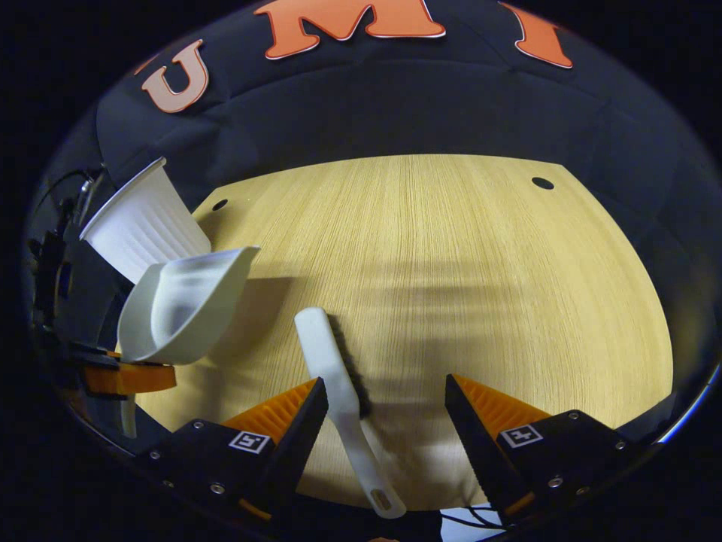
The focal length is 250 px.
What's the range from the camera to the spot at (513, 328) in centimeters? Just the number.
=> 17.5
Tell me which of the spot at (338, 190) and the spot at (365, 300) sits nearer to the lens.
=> spot at (365, 300)
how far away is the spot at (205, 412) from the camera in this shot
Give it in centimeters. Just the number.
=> 17.6
